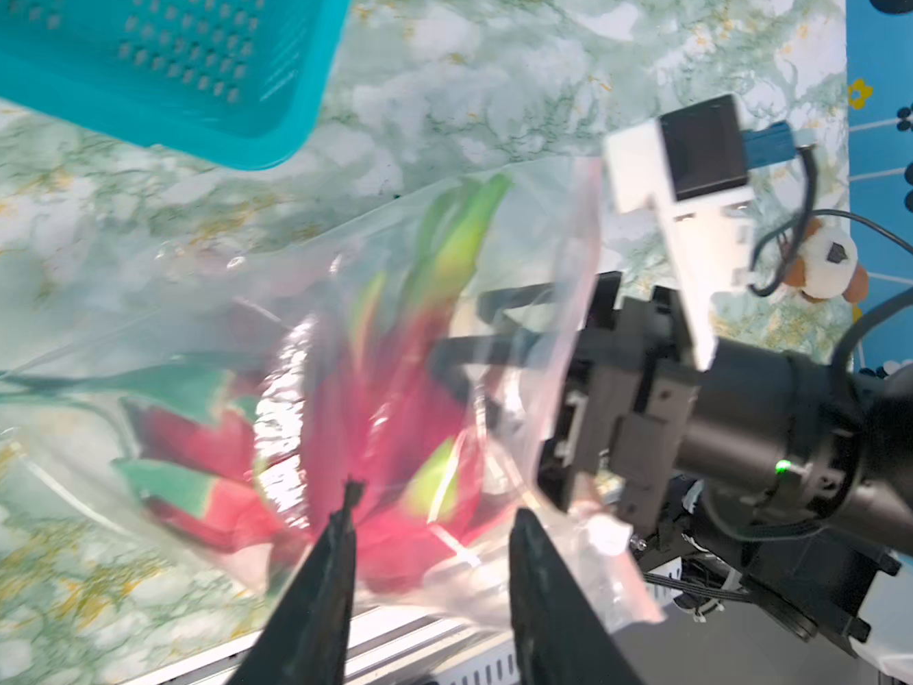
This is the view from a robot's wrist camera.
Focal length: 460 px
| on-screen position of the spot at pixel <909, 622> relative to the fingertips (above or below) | Below |
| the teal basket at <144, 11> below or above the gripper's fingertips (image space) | Above |
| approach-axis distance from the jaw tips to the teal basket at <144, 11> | 10.0in |
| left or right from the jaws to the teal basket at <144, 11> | Left |
